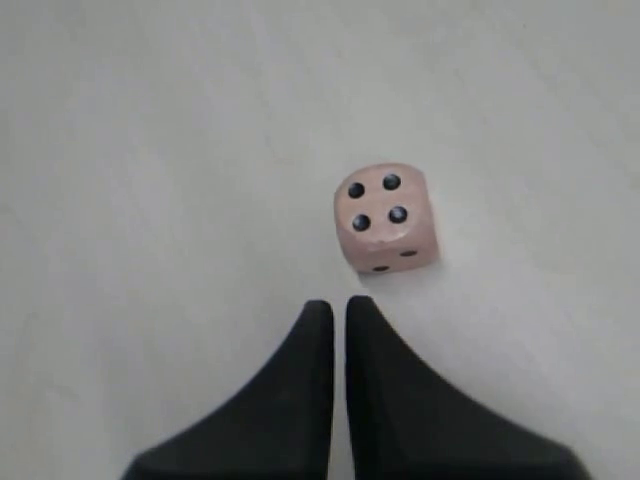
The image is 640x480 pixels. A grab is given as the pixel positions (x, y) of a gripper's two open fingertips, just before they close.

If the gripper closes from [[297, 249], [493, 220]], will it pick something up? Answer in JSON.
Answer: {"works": true}

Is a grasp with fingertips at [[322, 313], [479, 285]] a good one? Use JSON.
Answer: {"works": false, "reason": "slips"}

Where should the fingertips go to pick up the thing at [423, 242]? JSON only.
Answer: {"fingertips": [[317, 238], [466, 215]]}

